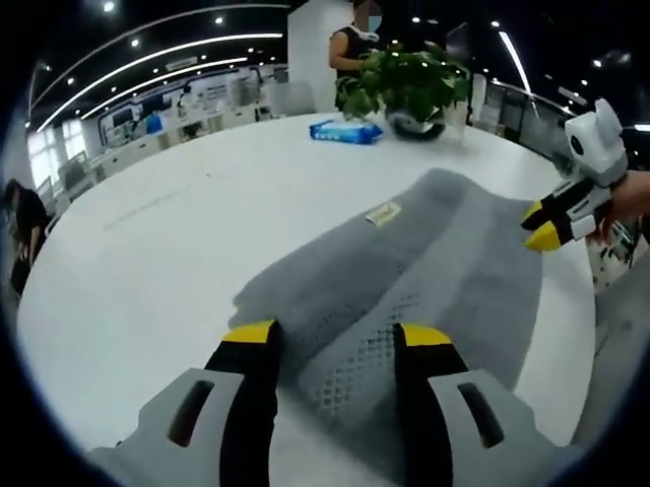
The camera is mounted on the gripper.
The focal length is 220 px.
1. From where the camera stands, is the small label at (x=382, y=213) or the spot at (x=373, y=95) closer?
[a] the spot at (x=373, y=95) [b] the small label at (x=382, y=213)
b
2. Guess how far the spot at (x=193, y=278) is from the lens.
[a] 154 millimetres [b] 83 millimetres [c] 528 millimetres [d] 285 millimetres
a
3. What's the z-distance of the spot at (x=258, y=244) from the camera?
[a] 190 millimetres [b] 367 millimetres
a
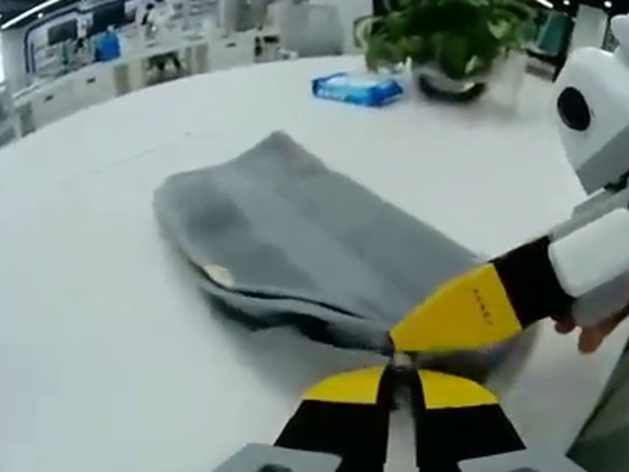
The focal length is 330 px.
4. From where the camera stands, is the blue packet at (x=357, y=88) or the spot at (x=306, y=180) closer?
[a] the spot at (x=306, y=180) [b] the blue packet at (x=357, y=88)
a
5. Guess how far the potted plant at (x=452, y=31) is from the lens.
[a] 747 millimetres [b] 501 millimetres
b
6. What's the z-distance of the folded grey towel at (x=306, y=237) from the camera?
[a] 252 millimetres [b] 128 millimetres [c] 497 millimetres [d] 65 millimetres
a
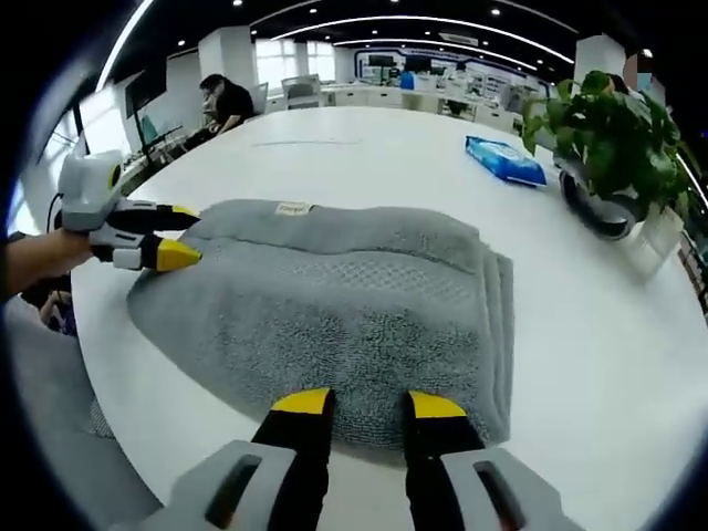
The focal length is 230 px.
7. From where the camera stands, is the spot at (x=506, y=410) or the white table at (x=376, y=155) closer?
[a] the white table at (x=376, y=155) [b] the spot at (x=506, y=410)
b
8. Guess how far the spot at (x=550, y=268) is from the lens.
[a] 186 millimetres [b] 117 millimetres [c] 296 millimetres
a
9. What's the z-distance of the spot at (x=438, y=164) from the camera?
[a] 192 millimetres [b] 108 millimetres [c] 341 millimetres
c
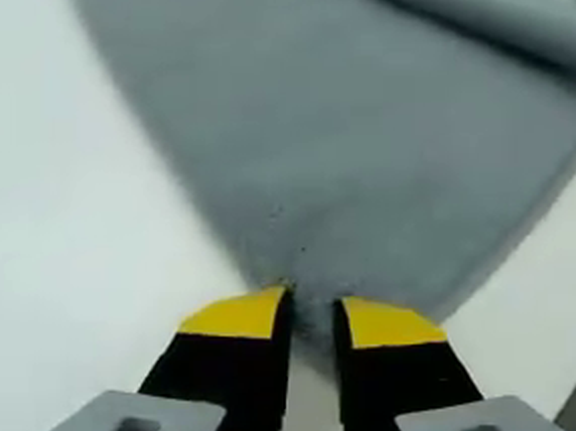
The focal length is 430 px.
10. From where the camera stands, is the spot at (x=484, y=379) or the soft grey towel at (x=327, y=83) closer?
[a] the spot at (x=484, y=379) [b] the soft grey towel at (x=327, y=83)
a
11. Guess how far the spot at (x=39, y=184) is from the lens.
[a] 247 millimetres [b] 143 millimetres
b
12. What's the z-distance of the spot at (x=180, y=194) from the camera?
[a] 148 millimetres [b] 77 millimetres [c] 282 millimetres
a
